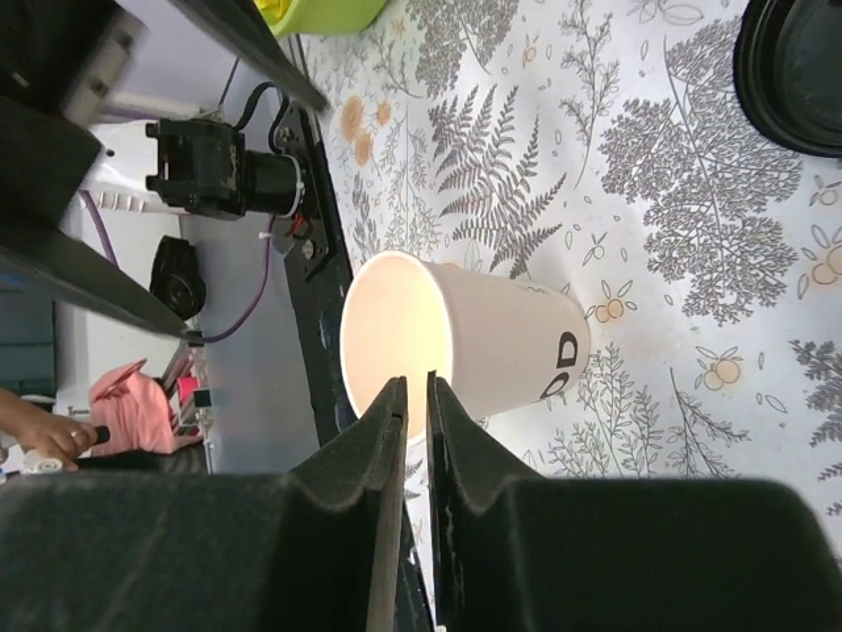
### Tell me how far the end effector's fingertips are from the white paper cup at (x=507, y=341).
8.7 centimeters.

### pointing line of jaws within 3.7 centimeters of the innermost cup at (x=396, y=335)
nope

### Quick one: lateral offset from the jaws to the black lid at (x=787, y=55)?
14.0 centimeters to the right to line up with the black lid at (x=787, y=55).

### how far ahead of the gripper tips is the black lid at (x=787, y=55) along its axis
12.2 centimeters in the pointing direction.

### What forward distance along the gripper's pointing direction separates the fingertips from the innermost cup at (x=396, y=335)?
I'd say 8.8 centimeters.

